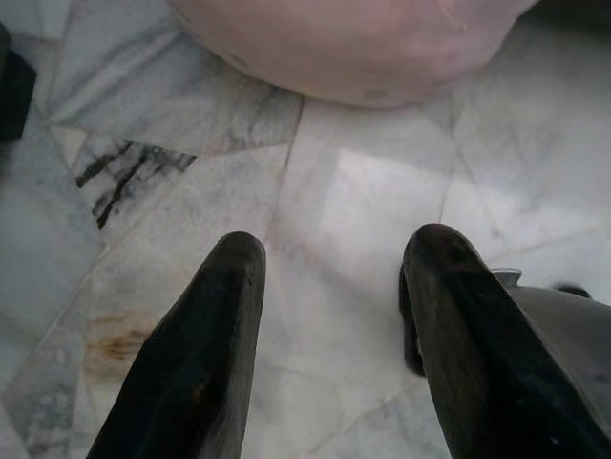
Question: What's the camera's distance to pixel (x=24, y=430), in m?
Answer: Around 0.654 m

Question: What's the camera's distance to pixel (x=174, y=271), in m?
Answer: Around 0.643 m

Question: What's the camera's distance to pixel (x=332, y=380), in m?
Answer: Around 0.621 m

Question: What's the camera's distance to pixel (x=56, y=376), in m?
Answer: Around 0.654 m

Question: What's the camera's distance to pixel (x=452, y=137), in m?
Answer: Around 0.632 m

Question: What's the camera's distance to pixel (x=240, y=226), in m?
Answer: Around 0.638 m

